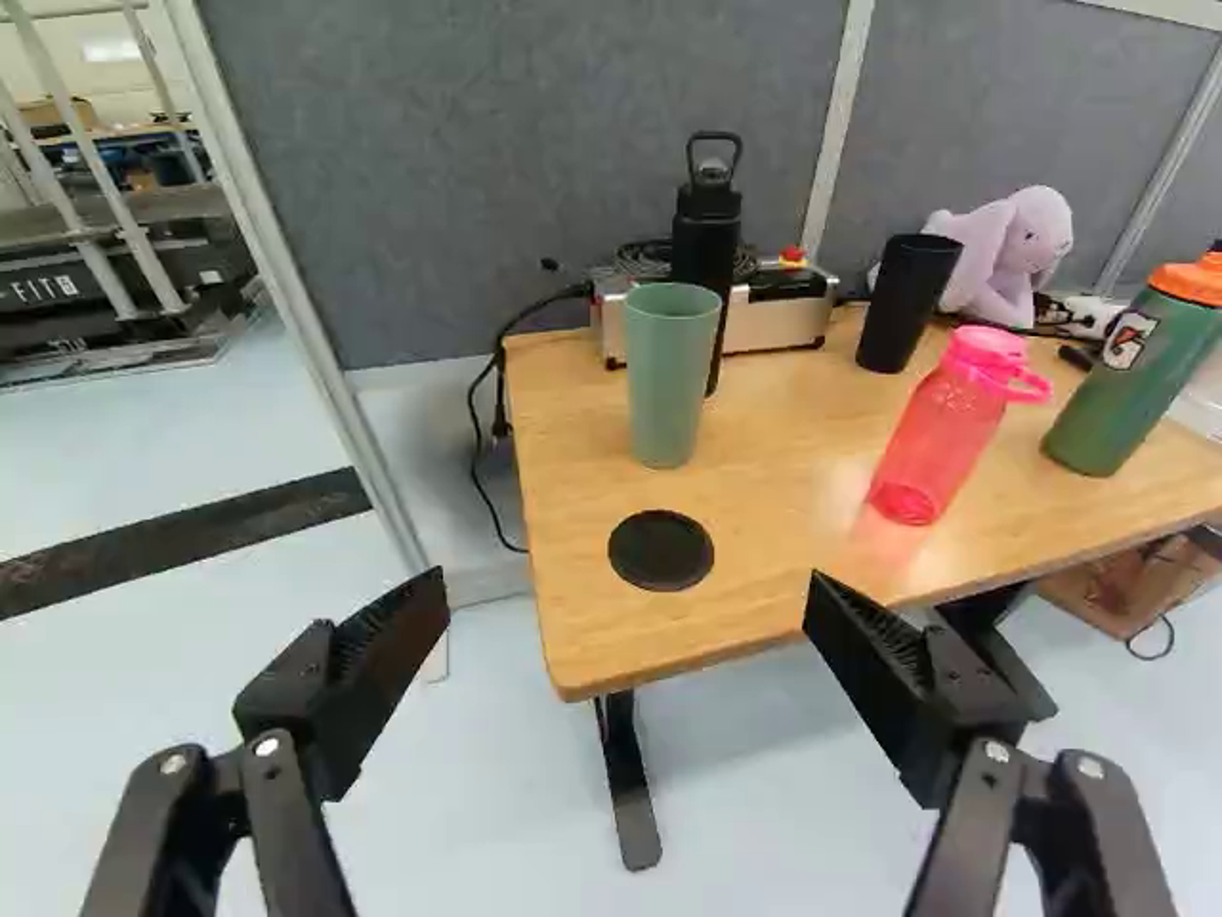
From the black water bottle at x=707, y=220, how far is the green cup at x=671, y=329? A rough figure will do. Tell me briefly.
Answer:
roughly 7 inches
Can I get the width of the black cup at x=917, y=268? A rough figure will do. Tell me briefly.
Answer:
Somewhere near 3 inches.
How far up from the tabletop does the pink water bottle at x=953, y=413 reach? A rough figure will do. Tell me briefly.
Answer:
It's 7 inches tall.
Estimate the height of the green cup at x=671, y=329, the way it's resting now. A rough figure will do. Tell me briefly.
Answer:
It stands 7 inches high.
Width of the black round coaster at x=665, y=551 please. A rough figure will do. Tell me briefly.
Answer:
4 inches or so.
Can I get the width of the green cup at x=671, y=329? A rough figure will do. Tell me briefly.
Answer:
That'd be about 3 inches.
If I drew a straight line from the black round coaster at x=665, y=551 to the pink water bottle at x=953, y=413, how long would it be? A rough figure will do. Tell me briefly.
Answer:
10 inches or so.
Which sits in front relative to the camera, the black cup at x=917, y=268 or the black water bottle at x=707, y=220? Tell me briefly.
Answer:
The black water bottle is in front.
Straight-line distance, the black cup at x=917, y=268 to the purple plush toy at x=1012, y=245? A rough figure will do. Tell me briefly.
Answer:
I'd say 11 inches.
